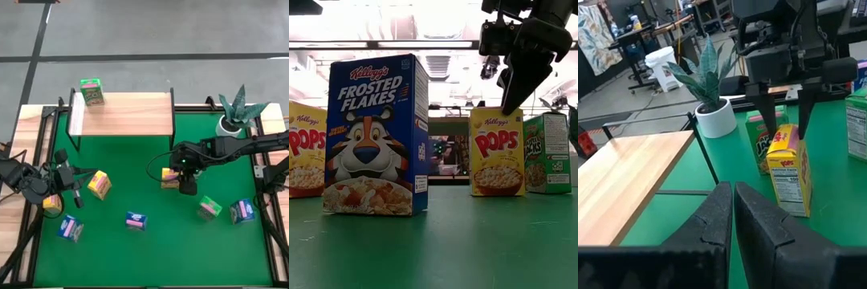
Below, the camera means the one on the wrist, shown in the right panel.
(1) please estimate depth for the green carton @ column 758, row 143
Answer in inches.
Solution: 18.8
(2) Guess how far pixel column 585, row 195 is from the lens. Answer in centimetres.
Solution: 36.4
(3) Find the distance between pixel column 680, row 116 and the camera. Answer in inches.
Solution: 129.5
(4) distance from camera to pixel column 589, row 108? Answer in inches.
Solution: 192.2
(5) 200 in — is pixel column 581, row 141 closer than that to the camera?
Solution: Yes.
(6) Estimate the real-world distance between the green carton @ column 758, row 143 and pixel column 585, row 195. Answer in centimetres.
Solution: 29.6
